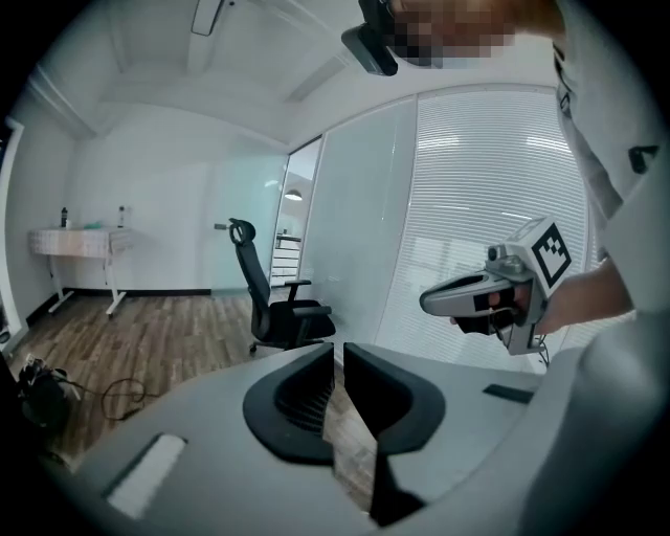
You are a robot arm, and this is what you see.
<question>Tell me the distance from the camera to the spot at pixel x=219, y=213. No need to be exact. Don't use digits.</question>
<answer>One hundred eighty-two centimetres.</answer>
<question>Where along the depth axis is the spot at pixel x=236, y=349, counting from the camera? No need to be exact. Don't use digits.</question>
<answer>One hundred twenty centimetres.</answer>
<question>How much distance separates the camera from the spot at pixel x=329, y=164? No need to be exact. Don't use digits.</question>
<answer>One hundred fifty-three centimetres.</answer>
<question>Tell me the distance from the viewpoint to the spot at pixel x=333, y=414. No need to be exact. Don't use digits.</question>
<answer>Eighty-two centimetres.</answer>
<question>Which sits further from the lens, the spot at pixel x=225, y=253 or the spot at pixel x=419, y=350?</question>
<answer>The spot at pixel x=225, y=253.</answer>
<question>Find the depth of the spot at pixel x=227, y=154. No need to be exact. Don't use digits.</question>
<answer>One hundred sixty-four centimetres.</answer>
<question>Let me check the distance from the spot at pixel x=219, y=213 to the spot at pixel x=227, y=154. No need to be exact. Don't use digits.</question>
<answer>Eighty-four centimetres.</answer>
